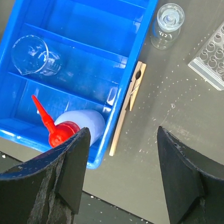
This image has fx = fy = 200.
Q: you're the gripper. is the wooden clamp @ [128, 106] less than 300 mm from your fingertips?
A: Yep.
